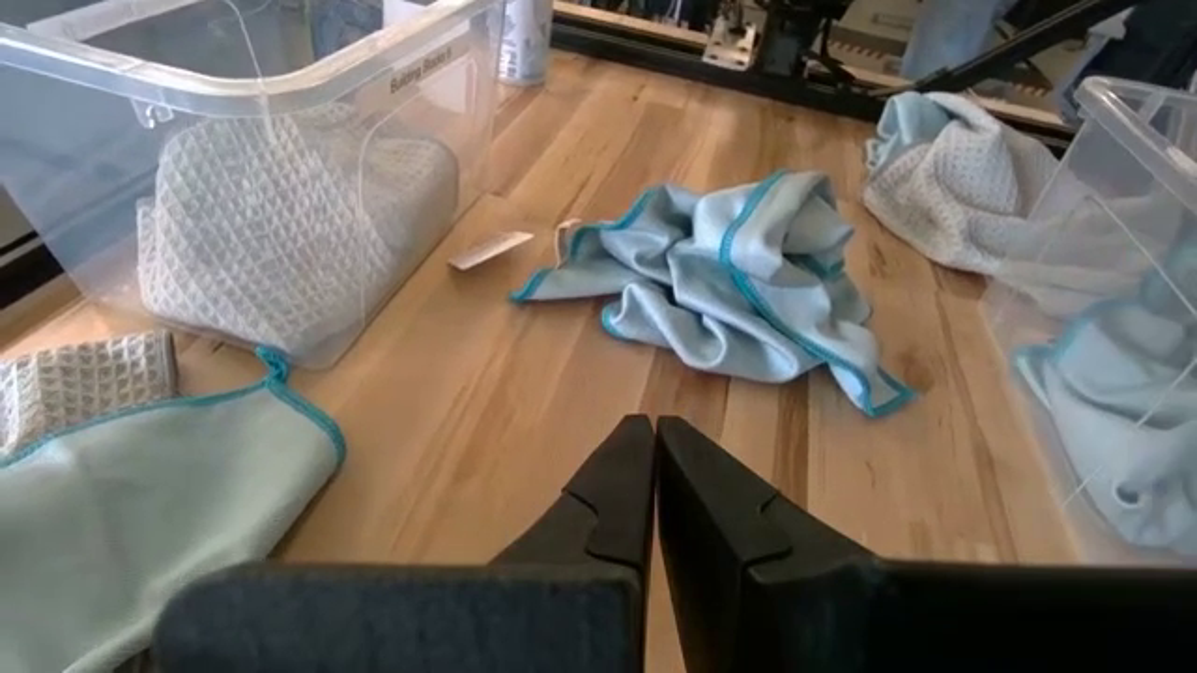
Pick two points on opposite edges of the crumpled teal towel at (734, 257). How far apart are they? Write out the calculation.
Physical size: about 11.4 cm
Edge pixels: (704, 371), (755, 181)
Size in pixels = sqrt((755 - 704)^2 + (371 - 181)^2) = 197 px
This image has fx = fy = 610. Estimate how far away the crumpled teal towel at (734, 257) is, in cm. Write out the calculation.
Depth = focal length * physical size / size in pixels = 610 * 11.4 / 197 = 35.3 cm
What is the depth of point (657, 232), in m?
0.348
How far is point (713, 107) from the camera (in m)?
0.627
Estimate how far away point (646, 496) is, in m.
0.072
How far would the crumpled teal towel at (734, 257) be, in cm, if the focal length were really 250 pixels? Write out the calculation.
Depth = focal length * physical size / size in pixels = 250 * 11.4 / 197 = 14.5 cm
